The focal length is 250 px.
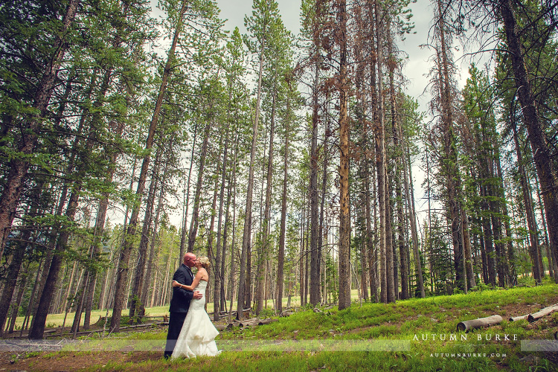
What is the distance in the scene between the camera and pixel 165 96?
12.0 m

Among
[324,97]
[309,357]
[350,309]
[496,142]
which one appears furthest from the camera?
[496,142]

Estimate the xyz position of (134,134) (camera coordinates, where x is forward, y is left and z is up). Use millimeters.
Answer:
(11961, 6994, 2499)

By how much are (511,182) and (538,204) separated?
2649mm

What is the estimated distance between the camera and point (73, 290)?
1612 inches

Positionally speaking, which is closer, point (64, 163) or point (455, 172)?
point (64, 163)

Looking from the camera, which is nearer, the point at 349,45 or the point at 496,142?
the point at 349,45

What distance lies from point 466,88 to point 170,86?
22.6m

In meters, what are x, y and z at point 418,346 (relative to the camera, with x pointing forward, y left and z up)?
(5.10, -2.87, -3.30)

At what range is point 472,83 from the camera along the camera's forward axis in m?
18.6

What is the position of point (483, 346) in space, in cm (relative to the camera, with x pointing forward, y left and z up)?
(473, -391, -307)

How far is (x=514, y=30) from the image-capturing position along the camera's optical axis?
5.99 metres

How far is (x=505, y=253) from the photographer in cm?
1939

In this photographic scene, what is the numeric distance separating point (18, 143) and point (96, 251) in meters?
6.89

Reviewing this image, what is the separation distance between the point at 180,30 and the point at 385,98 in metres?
10.9

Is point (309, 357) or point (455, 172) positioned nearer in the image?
point (309, 357)

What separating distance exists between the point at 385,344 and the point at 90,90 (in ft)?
40.9

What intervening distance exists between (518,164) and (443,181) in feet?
16.2

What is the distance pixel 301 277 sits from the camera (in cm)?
2778

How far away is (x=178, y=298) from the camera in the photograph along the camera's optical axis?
18.6 ft

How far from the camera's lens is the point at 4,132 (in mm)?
9156

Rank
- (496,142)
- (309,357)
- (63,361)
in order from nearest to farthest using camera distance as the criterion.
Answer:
1. (309,357)
2. (63,361)
3. (496,142)

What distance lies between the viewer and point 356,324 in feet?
26.7
